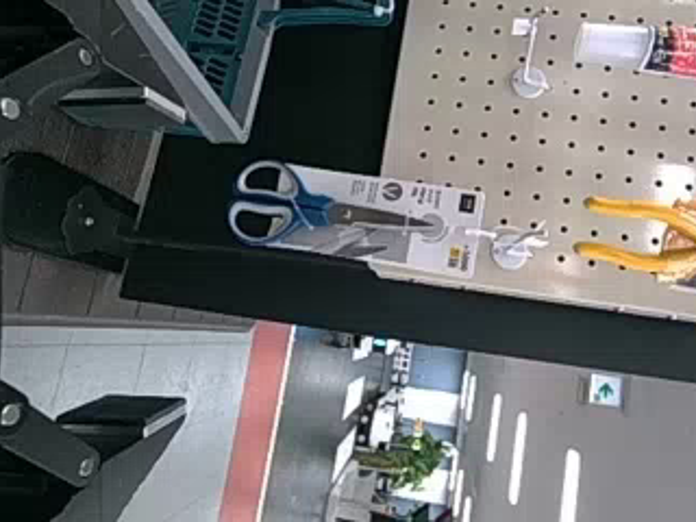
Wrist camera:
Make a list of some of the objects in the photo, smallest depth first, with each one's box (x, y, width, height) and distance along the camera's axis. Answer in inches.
blue handled scissors: [228, 161, 207, 85]; 15.2 in
teal plastic basket: [152, 0, 102, 135]; 17.1 in
white pegboard hook: [468, 222, 80, 48]; 17.7 in
white pegboard hook: [511, 7, 39, 93]; 18.7 in
green potted plant: [355, 422, 93, 67]; 160.6 in

